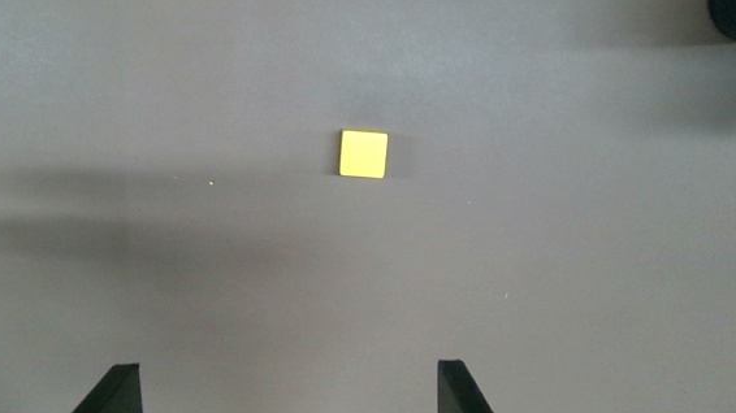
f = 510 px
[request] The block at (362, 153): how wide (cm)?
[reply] It's about 5.5 cm across.
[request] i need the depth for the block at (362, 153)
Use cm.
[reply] Its depth is about 55.9 cm.
